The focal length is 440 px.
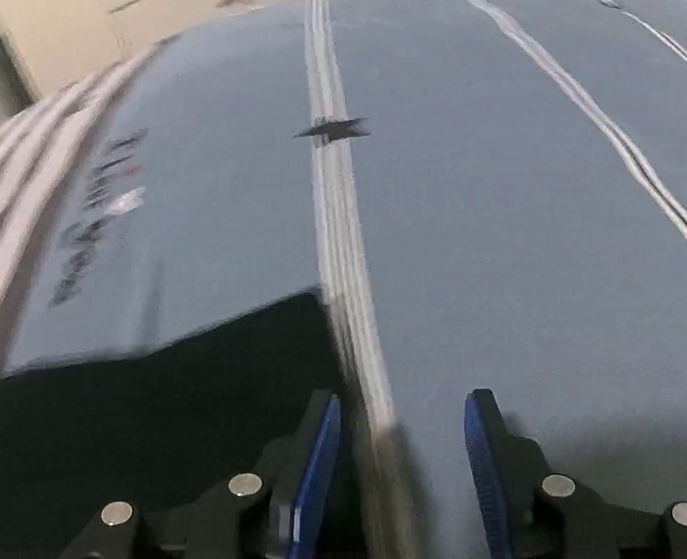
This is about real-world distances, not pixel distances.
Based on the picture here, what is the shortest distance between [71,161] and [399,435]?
39.0 centimetres

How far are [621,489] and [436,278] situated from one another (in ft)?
0.351

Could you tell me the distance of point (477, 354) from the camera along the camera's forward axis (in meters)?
0.147

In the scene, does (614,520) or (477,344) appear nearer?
(614,520)

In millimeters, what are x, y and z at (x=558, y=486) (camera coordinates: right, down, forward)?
(41, 40, 70)

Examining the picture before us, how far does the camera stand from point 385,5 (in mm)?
415

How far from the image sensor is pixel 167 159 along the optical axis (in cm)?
28.9

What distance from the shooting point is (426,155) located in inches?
8.82

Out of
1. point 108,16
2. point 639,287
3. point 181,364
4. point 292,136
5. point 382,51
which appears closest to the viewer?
point 639,287

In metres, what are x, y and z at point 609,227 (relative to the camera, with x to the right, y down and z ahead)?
(0.118, -0.024, 0.168)

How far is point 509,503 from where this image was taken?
0.228 ft

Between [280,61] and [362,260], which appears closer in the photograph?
[362,260]

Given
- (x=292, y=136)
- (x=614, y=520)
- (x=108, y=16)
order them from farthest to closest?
(x=108, y=16) > (x=292, y=136) > (x=614, y=520)

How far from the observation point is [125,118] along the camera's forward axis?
37.2 cm

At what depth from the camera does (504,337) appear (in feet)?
0.488

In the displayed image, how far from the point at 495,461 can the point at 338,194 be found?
0.162 meters

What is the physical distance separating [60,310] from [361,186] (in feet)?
0.618

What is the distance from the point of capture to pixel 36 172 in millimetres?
367

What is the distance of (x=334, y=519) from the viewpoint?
12.4cm

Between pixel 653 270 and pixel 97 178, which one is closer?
pixel 653 270

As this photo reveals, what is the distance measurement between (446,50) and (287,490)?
13.14 inches

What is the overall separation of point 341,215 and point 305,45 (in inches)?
10.04

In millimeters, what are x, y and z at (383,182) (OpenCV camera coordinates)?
(20, -49, 217)
